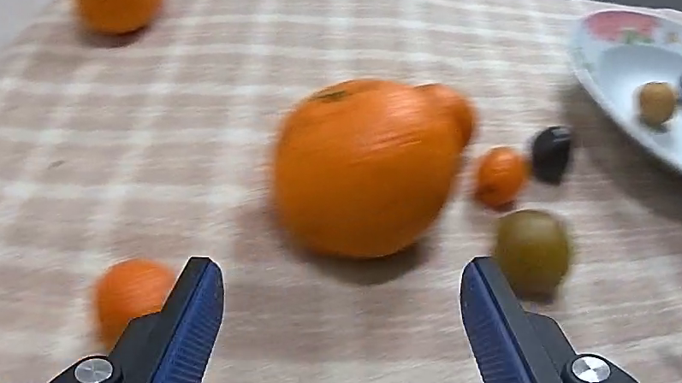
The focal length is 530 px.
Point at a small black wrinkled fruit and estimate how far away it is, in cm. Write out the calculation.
Location: (554, 141)
Opposite edges: (551, 127), (551, 184)
Apparent size = 184 - 127 = 57 px
Physical size ≈ 2.8 cm
Depth = focal length × physical size / apparent size = 530 × 2.8 / 57 = 26.0 cm
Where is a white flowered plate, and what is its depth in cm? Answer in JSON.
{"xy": [620, 49], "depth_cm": 31.7}
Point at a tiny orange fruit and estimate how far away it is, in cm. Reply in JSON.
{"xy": [136, 288], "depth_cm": 14.8}
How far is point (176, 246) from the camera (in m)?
0.198
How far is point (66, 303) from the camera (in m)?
0.171
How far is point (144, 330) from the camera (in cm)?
8.9
